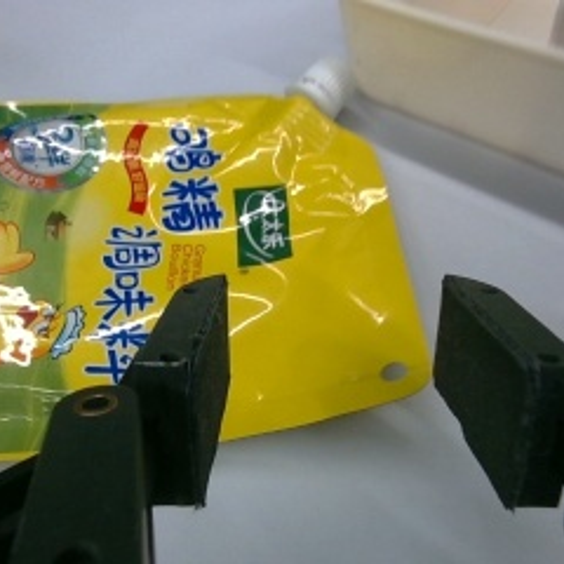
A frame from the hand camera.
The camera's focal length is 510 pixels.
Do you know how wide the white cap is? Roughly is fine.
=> 19 mm
